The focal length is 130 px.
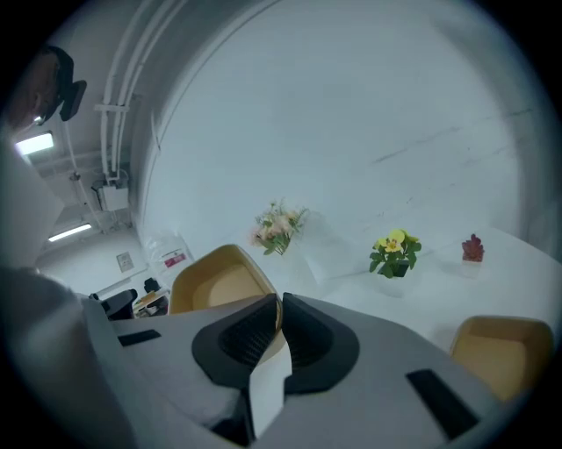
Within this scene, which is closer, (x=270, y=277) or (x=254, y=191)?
(x=254, y=191)

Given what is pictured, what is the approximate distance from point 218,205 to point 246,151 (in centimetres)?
31.5

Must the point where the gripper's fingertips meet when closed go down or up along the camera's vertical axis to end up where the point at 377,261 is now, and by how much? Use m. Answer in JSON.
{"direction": "down", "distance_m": 0.031}

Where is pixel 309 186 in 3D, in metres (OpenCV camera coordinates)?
(0.091, -0.128, 0.413)

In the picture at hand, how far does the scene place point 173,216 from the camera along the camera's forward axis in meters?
0.968

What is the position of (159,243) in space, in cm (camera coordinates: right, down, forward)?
(-95.6, 14.0, 81.0)

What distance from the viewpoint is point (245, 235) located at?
602mm

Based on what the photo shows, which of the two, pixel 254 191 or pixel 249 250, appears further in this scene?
pixel 249 250

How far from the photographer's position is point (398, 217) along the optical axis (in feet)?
1.019

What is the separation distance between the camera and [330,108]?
1.027 feet

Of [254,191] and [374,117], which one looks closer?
[374,117]

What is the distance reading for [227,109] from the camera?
0.472 metres

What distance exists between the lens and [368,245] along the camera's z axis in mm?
370

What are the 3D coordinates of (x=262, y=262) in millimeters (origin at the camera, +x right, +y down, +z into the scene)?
(-85, 172, 593)

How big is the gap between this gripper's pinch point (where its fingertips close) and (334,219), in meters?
0.352

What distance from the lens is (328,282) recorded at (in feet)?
1.437

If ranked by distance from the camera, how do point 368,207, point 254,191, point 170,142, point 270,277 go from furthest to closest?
point 170,142
point 270,277
point 254,191
point 368,207

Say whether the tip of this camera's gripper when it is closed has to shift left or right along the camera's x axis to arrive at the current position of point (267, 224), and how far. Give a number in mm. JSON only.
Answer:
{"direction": "left", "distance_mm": 32}

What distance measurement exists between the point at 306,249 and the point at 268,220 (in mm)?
195

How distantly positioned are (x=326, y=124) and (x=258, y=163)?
0.275 metres

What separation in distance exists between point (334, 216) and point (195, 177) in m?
0.788

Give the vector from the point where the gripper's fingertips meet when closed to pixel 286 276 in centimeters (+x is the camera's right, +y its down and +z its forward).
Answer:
(3.0, 16.9, 44.3)

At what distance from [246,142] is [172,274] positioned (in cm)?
105.8

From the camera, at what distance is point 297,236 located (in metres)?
0.476

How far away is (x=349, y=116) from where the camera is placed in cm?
29.7

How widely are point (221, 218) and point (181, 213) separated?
512 mm

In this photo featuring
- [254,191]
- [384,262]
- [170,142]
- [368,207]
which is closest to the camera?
[384,262]
